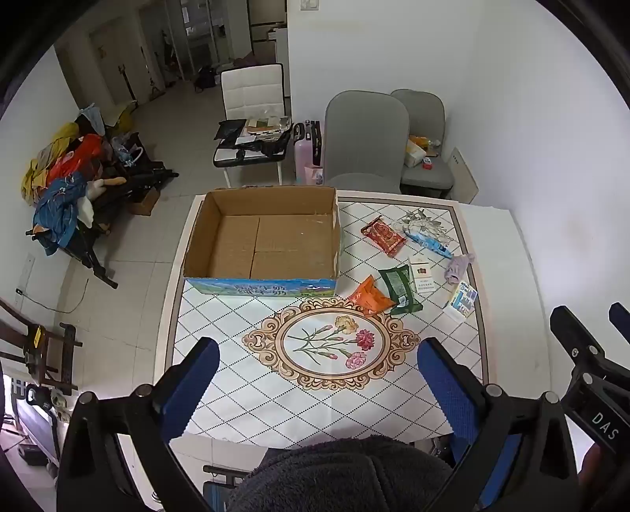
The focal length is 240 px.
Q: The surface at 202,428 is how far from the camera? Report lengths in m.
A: 0.419
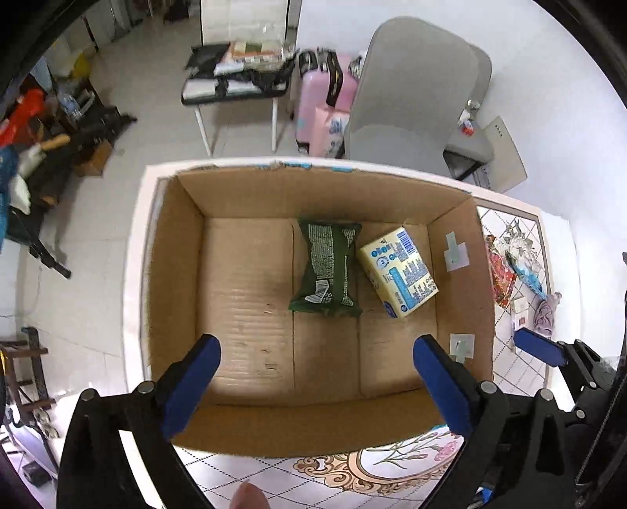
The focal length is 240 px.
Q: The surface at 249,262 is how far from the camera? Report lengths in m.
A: 0.288
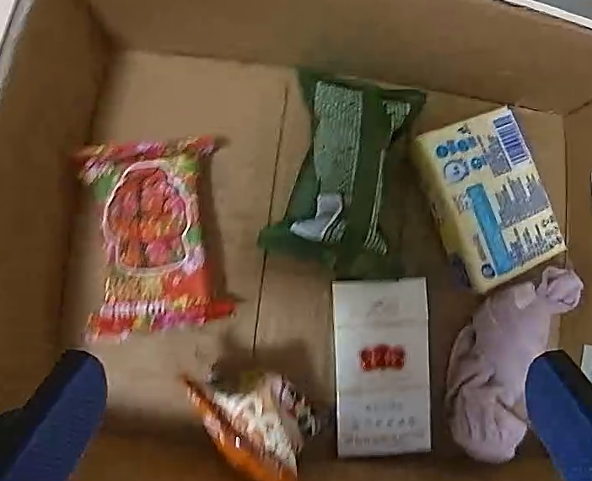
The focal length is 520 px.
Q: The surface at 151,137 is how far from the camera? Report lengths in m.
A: 0.307
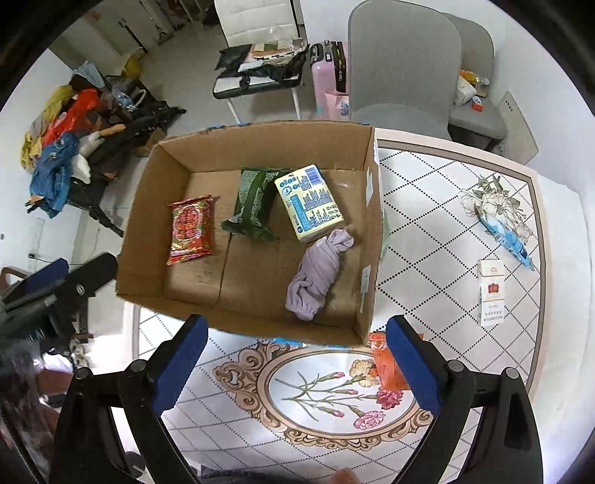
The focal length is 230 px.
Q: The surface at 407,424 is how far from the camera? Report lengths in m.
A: 0.256
